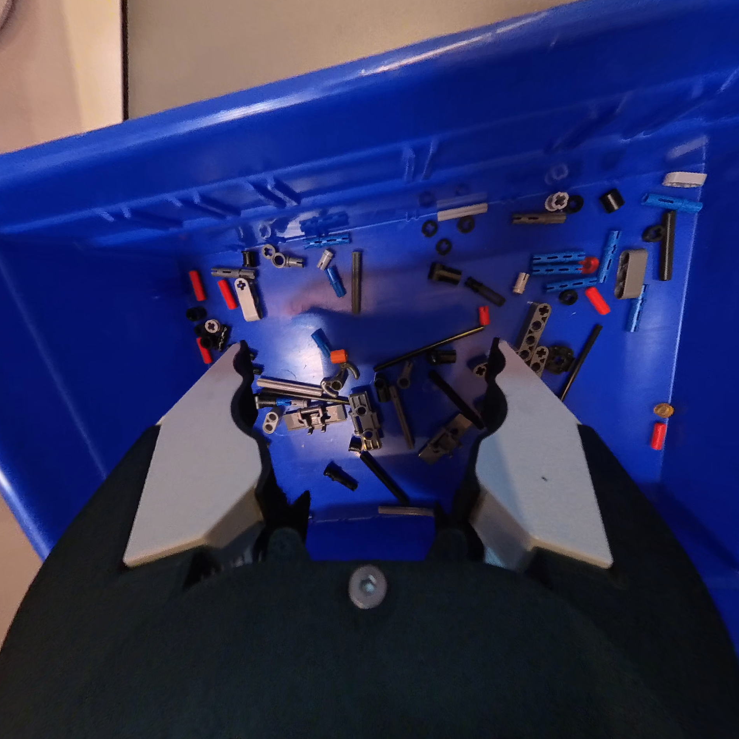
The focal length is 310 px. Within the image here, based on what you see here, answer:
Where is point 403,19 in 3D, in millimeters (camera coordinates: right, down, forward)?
(15, -152, 136)

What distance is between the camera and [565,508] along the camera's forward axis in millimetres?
64

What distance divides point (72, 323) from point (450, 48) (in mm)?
150

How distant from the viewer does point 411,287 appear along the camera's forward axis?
0.167 m

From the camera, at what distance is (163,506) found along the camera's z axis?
6.5 centimetres

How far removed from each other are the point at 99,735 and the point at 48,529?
0.352 feet

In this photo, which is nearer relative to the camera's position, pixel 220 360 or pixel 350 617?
pixel 350 617

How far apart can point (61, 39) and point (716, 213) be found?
0.306 m

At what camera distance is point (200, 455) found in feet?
0.250

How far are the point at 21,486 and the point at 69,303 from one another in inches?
2.60

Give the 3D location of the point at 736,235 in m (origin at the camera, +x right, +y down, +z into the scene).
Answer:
(0.155, -0.056, 0.132)

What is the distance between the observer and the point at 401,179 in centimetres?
10.8

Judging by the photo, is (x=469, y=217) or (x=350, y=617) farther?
(x=469, y=217)

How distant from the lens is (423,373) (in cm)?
18.2

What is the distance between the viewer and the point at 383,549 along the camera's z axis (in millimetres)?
194

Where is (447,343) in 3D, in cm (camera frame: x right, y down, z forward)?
(4.2, -1.5, 17.1)

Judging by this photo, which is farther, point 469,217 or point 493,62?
point 469,217

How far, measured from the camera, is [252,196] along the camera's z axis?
101 millimetres

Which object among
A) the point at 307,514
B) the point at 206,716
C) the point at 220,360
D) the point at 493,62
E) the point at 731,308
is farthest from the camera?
the point at 307,514

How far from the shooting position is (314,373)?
18.8 cm

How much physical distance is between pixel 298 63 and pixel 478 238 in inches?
4.55

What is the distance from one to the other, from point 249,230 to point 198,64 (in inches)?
3.40

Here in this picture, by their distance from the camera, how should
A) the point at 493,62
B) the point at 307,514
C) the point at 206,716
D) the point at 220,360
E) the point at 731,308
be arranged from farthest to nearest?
the point at 307,514 > the point at 731,308 > the point at 220,360 > the point at 493,62 > the point at 206,716
